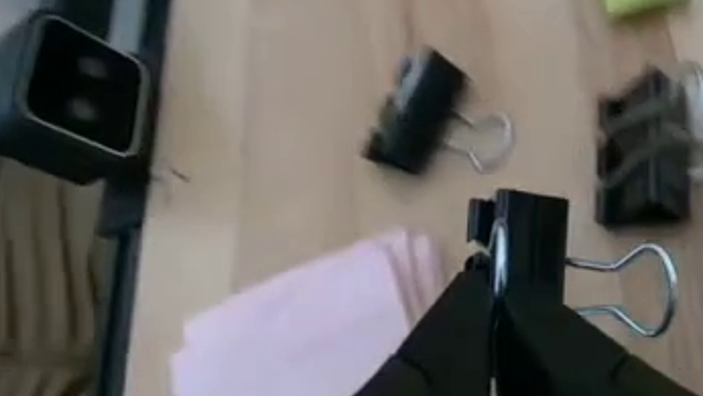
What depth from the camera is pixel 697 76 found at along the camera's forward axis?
5.77 inches

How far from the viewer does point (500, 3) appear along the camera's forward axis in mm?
186

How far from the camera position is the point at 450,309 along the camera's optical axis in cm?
8.7

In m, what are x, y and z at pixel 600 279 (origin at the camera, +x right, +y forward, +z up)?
(0.056, 0.144, -0.018)

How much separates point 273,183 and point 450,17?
75mm

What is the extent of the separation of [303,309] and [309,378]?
17 mm

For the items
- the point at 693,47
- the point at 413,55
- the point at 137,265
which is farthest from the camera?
the point at 137,265

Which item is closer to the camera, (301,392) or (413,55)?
(301,392)

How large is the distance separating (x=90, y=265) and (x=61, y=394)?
0.104 meters

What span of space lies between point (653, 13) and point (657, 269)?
2.61 inches

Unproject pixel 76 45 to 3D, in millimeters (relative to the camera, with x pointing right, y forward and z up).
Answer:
(-94, 235, 52)

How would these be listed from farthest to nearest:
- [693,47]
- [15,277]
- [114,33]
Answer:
[15,277] > [114,33] > [693,47]

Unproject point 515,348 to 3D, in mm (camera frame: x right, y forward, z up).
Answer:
(20, 79, -18)

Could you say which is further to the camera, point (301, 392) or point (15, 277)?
point (15, 277)

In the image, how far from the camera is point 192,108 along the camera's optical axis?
0.249 metres

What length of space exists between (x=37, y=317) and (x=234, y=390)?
43.8 centimetres

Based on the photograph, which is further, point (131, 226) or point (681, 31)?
point (131, 226)

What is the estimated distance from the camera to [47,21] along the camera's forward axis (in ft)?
0.750

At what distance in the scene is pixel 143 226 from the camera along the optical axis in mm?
242

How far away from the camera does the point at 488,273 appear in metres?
0.102

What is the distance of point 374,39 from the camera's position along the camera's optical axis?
20.9 centimetres

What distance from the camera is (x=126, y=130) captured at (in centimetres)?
24.3

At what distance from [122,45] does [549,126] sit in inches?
7.51
